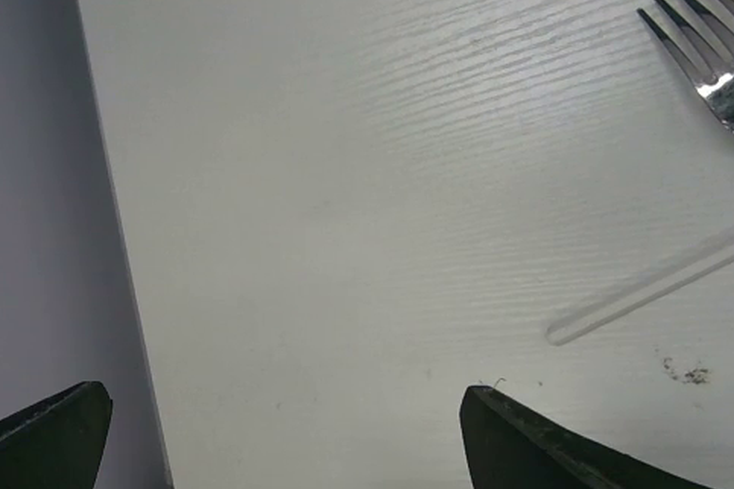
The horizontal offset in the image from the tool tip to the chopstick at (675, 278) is 151 mm right.
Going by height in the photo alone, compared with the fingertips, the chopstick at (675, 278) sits higher.
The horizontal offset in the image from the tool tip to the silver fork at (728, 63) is 158 mm right.
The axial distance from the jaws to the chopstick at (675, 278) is 82 mm.
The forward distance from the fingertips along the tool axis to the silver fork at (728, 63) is 128 mm.
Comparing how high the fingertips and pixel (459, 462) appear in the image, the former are higher.
